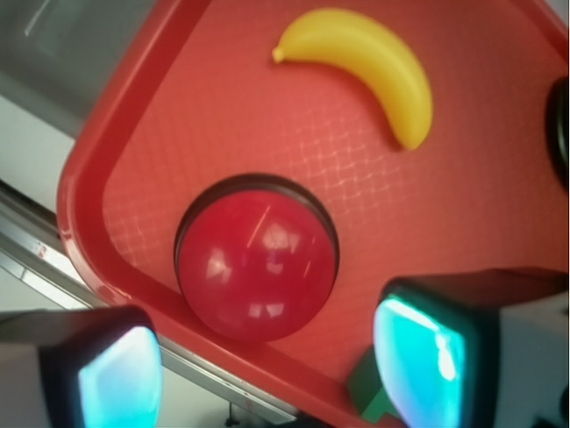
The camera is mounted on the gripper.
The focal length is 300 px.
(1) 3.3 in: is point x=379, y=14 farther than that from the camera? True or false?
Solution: True
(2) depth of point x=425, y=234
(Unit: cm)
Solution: 16.6 cm
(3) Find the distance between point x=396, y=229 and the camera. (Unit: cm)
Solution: 16.5 cm
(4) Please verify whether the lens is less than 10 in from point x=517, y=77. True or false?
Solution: True
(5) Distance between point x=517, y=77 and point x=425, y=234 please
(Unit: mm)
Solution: 113 mm
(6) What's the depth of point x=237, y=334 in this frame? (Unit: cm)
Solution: 13.1 cm
